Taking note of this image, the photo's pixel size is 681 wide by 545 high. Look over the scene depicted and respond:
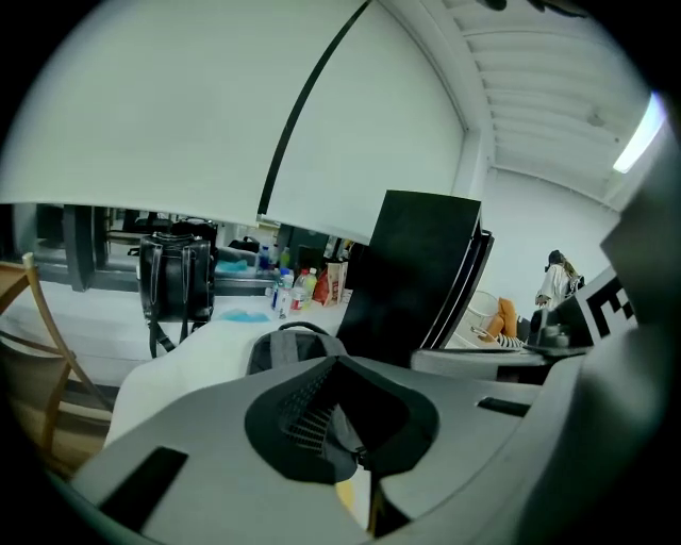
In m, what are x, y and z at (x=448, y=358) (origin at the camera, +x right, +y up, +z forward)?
(0.074, -0.058, 0.090)

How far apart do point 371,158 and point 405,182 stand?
0.37 meters

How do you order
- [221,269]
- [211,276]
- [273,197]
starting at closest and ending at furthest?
[211,276] → [273,197] → [221,269]

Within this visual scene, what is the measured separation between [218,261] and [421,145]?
5.479ft

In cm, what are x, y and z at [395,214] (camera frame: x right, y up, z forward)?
(20.4, 21.6, 55.9)

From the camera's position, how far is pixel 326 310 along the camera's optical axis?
88.3 cm

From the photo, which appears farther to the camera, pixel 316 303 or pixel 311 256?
pixel 311 256

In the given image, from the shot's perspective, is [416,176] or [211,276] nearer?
[211,276]

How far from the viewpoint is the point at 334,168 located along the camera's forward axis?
2.180 ft

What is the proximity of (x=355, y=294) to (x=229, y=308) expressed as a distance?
0.55 metres

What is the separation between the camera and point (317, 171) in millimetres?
629

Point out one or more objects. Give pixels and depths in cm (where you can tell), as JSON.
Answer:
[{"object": "backpack", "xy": [294, 342], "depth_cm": 39.3}, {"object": "tall black panel", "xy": [415, 265], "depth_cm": 49.9}, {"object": "black bag", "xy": [177, 277]}]

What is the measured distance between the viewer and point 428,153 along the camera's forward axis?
3.326 ft

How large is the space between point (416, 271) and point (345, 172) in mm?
571

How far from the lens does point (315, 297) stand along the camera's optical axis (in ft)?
3.07

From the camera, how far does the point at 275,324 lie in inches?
20.27

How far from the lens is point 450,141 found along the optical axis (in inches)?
45.13

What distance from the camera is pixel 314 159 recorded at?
23.38 inches
